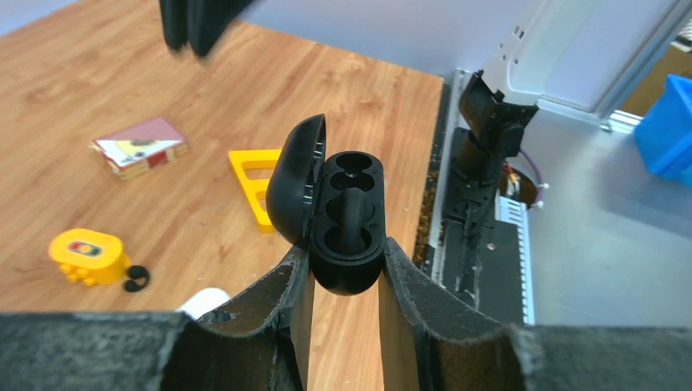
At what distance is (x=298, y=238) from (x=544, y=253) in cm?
46.2

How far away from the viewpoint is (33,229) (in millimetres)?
397

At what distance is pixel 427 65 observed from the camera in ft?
2.55

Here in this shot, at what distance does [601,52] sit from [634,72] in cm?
7.0

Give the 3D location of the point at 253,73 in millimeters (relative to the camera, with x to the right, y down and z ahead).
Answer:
(-157, -208, 651)

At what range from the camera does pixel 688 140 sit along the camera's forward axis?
0.57 m

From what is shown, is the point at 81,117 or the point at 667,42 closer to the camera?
the point at 81,117

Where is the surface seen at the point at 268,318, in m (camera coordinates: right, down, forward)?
(-0.015, 0.023, 0.072)

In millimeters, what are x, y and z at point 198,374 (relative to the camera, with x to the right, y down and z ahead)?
(-14, 17, 36)

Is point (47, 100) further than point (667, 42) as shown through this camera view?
No

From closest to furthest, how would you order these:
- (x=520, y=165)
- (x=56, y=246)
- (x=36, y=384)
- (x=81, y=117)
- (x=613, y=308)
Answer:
1. (x=36, y=384)
2. (x=56, y=246)
3. (x=613, y=308)
4. (x=81, y=117)
5. (x=520, y=165)

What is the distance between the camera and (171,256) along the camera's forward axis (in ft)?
1.32

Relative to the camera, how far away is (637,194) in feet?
1.95

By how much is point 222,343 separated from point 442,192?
0.51m

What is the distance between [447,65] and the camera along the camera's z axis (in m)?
0.77

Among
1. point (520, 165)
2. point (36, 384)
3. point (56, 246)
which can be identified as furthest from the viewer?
point (520, 165)

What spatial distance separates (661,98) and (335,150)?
0.58m

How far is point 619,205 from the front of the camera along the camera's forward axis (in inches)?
22.42

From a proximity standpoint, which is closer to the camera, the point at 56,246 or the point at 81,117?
the point at 56,246

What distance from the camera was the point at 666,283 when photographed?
479 mm

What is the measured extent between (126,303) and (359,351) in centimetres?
22.7

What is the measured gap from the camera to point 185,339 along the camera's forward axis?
3.4cm

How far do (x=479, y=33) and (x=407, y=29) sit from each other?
0.14 m
